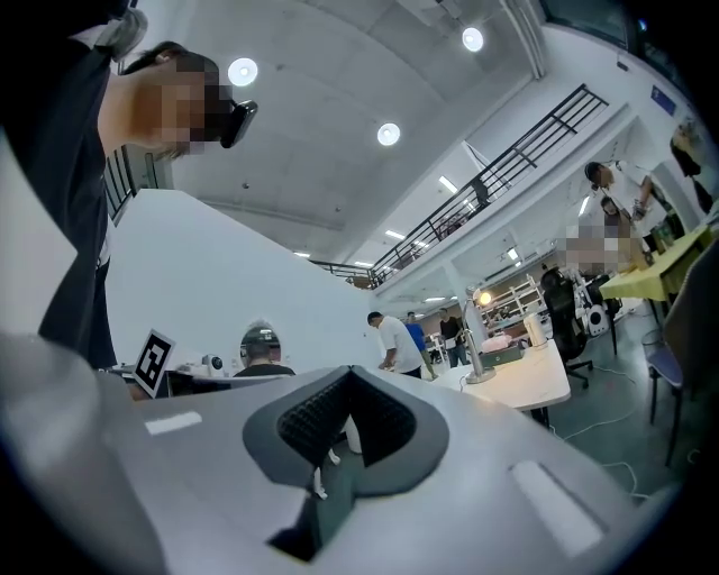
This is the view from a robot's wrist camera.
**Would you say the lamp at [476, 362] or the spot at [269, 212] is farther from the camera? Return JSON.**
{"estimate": "spot at [269, 212]"}

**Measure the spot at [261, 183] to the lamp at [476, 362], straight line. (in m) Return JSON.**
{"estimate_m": 6.106}

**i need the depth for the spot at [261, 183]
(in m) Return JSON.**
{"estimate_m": 4.363}

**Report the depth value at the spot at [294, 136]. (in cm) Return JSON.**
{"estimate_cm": 342.3}

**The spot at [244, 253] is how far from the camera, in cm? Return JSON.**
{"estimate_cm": 202.1}

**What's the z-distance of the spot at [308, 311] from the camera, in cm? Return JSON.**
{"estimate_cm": 226.8}

